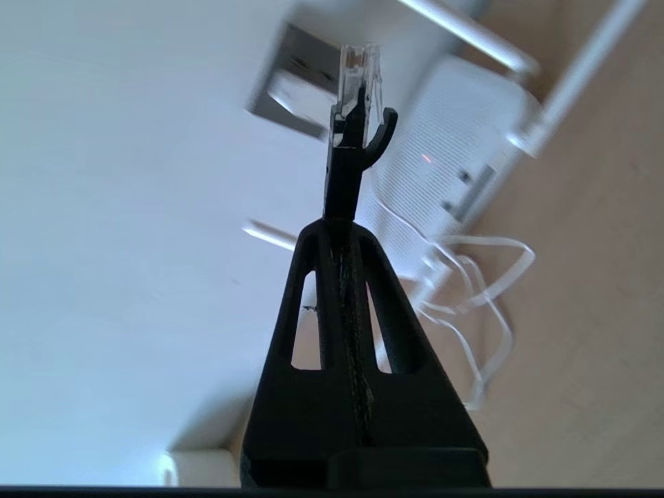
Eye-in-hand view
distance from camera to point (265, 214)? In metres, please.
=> 0.514m.
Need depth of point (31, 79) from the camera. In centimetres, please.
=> 34.0cm.
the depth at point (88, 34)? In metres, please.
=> 0.339m.
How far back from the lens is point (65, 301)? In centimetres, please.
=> 47.1cm.
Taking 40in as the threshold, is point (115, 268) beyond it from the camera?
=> No.
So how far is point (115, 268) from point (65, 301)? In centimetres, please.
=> 6.7cm.
